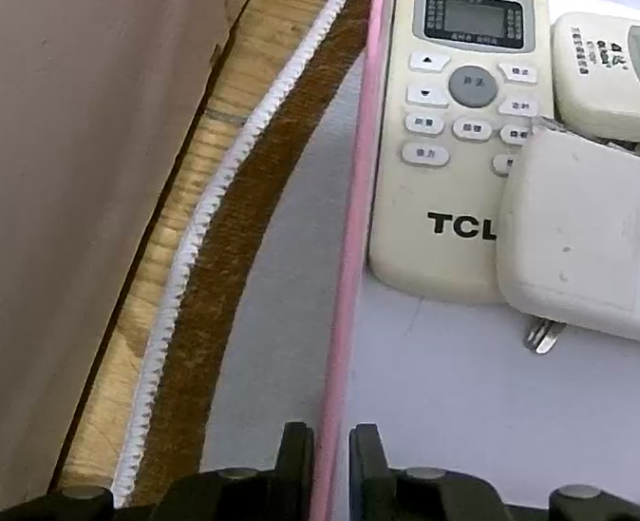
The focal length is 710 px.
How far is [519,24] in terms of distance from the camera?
0.225 m

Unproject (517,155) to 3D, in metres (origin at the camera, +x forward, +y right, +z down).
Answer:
(0.208, 0.059, -0.032)

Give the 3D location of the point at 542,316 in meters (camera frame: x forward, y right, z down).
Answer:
(0.187, 0.060, 0.015)

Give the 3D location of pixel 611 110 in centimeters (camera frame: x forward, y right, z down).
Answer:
(20.5, 9.0, -4.7)

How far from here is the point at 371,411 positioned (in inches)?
7.74

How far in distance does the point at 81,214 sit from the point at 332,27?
0.392ft

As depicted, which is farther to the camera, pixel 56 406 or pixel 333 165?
pixel 333 165

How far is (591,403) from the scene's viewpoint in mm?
196

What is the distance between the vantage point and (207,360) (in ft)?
0.675

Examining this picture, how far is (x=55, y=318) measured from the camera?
0.579 feet

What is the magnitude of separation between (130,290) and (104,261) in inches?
0.83

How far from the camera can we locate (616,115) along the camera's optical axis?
0.205 meters

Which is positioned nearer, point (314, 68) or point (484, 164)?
point (484, 164)

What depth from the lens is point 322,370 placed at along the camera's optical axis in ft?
0.663

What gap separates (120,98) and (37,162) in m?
0.037

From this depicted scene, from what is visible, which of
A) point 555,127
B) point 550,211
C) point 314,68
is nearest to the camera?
point 550,211

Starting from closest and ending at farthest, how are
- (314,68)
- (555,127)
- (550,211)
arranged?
(550,211), (555,127), (314,68)

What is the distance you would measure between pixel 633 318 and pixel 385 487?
0.108m

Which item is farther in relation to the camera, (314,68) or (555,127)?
(314,68)

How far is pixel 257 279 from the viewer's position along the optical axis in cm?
21.3

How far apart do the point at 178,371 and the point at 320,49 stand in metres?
0.120

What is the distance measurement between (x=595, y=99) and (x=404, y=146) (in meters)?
0.062

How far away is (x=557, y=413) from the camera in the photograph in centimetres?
19.6
